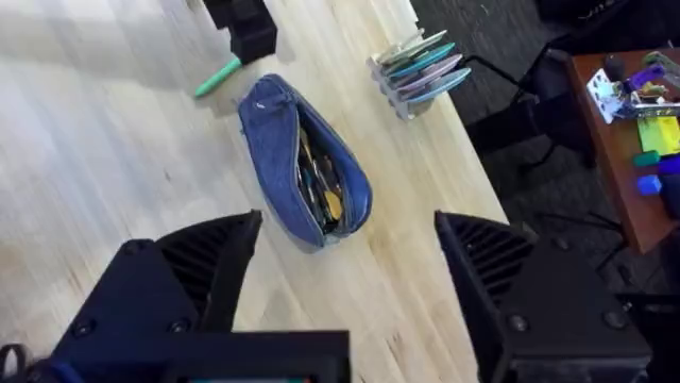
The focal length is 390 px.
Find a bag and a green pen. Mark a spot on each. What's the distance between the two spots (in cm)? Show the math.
Bag: pixel (308, 169), depth ≈ 51.9 cm
Green pen: pixel (218, 78), depth ≈ 50.9 cm
Gap across the image ≈ 16.7 cm
Depth gap = 51.9 - 50.9 = 1.0 cm
Distance = √(gap across the image² + depth gap²) = √(16.7² + 1.0²) = 16.7 cm
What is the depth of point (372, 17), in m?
0.687
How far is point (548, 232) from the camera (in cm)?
224.8
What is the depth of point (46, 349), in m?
0.375
